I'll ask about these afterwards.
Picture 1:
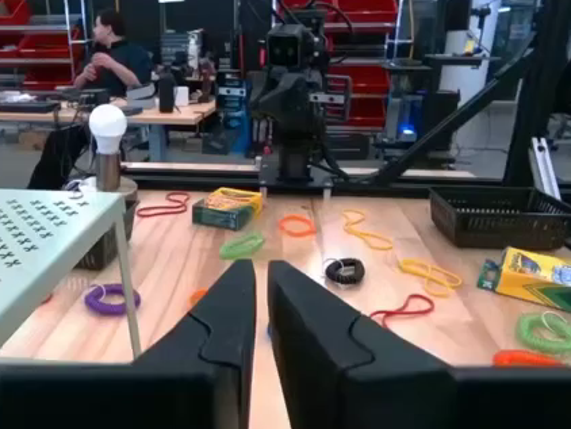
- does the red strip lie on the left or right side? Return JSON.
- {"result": "right"}
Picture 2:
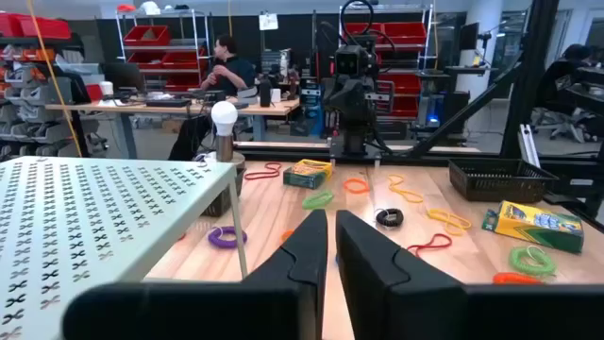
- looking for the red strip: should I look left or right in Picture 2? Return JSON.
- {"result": "right"}
